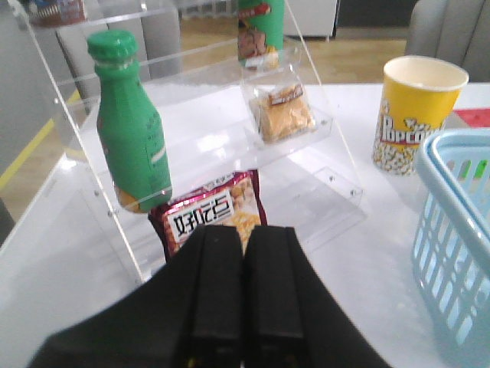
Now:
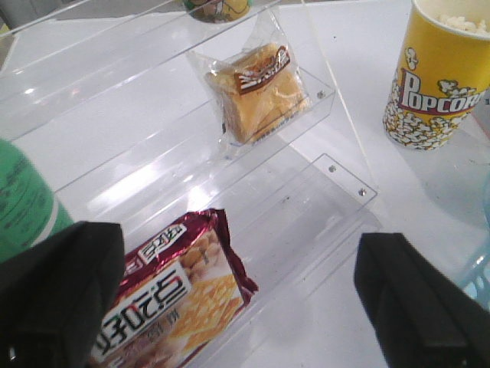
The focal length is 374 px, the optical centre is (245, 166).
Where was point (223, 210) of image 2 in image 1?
[256, 170]
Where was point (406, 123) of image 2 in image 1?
[387, 153]
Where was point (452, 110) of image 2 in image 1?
[416, 141]
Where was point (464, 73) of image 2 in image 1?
[420, 113]
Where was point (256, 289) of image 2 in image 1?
hidden
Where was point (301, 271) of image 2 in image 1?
[305, 239]
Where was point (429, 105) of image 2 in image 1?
[400, 137]
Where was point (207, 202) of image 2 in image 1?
hidden
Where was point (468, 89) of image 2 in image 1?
[424, 125]
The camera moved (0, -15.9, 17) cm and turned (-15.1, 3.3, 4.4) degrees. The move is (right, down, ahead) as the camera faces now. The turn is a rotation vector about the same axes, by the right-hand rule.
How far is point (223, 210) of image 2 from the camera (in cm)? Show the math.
Same point in image 1: (256, 170)
Lens distortion: small
Corrected for the turn = (256, 170) rotated by (15.1, -3.3, -4.4) degrees = (231, 69)
Parallax in y = 69 - 210 = -141 px
Pixels from centre = 69 - 166 = -97 px
Depth = (focal length * move down - pixels from centre * move ahead) / parallax = (374 * (-15.9) - (-97) * 17) / (-141) = (-5946.6 - (-1649)) / (-141) = -4297.6 / (-141) = 30.5 cm
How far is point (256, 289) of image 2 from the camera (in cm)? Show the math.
Same point in image 1: hidden, so can't triangulate
Depth by eye ~ 37.0 cm
